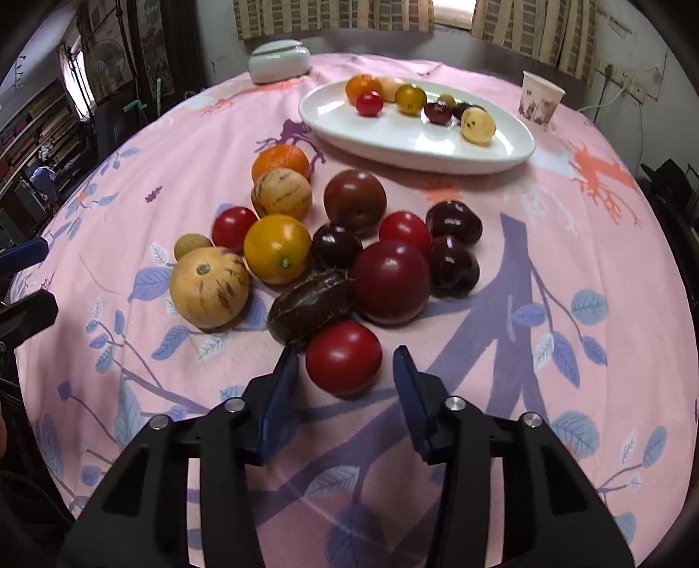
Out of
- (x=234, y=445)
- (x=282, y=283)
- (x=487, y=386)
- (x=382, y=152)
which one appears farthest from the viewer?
(x=382, y=152)

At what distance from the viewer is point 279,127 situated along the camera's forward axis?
27.2 cm

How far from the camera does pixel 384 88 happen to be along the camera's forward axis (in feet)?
0.90

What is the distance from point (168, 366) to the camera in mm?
120

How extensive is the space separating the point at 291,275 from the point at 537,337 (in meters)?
0.14

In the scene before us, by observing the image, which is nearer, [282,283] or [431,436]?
[431,436]

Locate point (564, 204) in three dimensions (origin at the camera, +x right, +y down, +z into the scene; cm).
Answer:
(20.6, -7.6, 18.2)

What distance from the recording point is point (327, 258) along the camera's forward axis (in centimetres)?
13.7

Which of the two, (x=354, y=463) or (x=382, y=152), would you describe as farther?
(x=382, y=152)

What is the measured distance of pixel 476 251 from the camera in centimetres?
15.9

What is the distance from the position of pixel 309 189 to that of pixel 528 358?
16.2cm

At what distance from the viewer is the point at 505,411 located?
10.4 centimetres

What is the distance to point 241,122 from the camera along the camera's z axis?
300 millimetres

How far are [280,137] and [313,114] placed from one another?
44 millimetres

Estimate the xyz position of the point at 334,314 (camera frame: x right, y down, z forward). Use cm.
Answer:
(-0.4, 1.2, 10.8)

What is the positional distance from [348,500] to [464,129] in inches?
12.43

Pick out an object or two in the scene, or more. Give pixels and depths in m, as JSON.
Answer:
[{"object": "red tomato", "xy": [343, 358], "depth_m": 0.102}]

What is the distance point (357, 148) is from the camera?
0.19 metres
